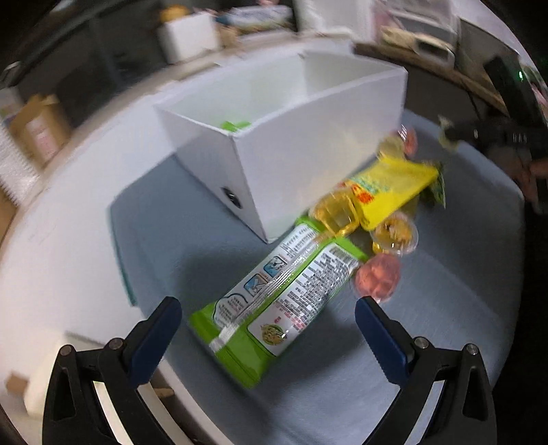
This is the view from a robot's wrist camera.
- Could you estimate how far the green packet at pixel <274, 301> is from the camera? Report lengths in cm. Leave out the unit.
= 16
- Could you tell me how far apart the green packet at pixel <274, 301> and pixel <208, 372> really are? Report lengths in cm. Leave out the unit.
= 9
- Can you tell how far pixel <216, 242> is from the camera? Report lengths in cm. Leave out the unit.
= 21
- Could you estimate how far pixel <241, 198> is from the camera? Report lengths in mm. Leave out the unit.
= 165
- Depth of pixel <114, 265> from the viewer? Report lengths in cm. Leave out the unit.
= 38
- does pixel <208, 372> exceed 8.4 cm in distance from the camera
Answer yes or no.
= yes
